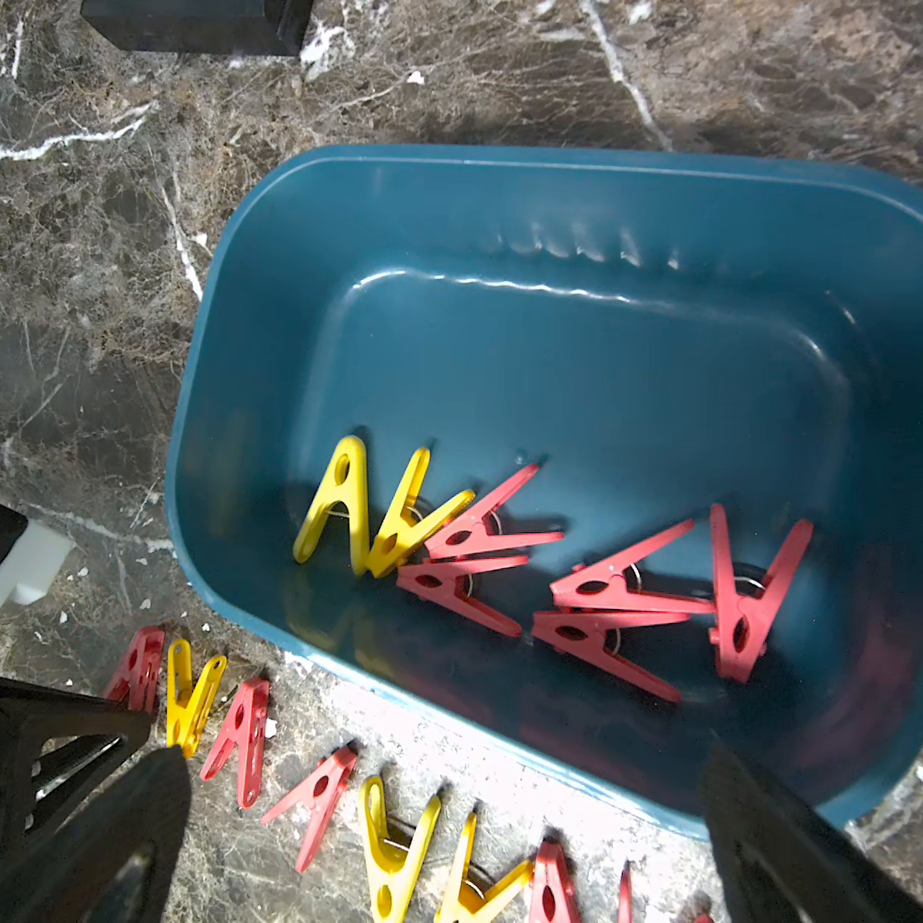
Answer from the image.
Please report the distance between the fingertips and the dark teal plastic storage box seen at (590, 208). 157 millimeters
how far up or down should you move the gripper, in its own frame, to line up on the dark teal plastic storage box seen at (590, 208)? up by 85 millimeters
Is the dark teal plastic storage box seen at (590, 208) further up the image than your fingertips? yes
